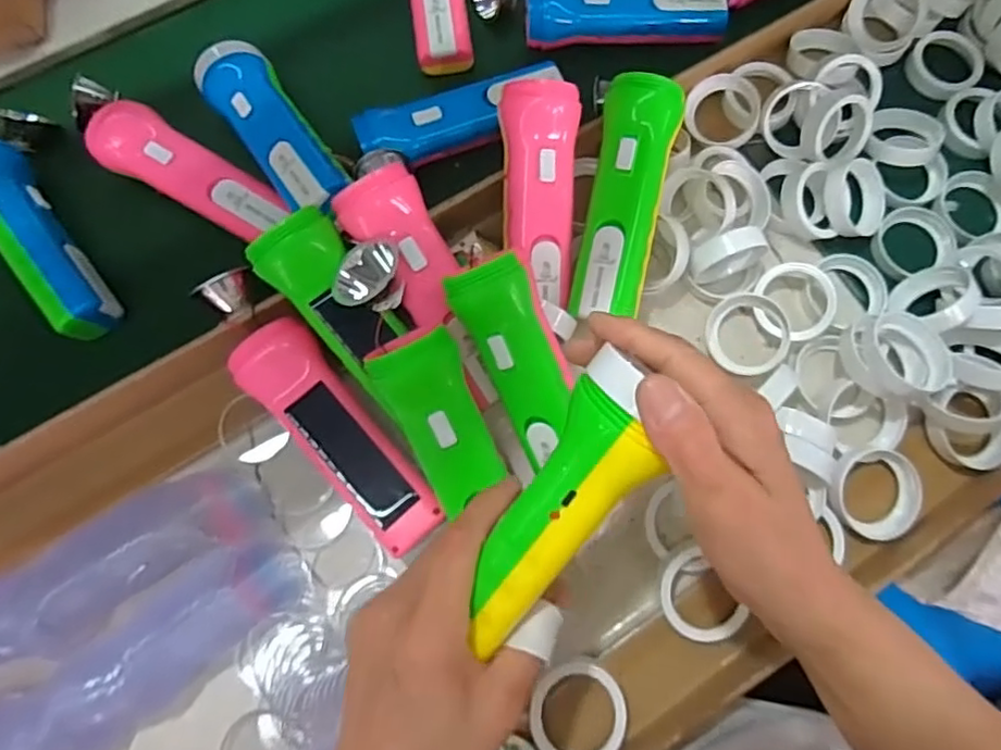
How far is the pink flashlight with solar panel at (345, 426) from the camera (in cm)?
40.5
